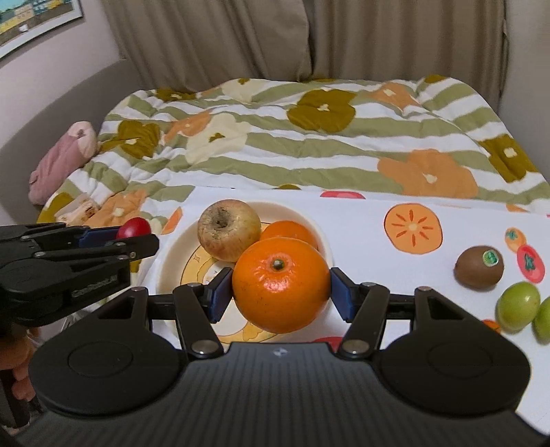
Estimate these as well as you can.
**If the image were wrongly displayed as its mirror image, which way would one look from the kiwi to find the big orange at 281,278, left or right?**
Right

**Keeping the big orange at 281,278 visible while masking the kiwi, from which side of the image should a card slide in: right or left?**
Right

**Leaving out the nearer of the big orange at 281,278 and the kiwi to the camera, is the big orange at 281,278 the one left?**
No

